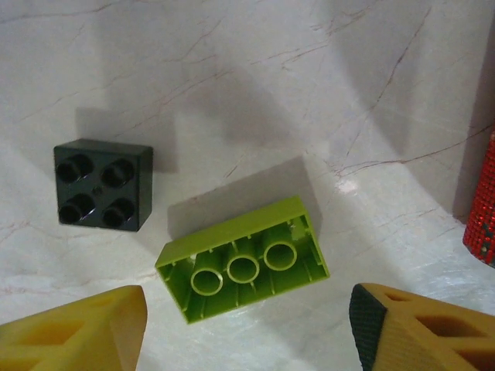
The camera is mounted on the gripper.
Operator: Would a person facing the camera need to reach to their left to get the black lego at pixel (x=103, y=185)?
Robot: No.
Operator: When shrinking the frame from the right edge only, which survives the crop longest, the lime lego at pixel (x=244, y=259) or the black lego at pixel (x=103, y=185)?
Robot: The black lego.
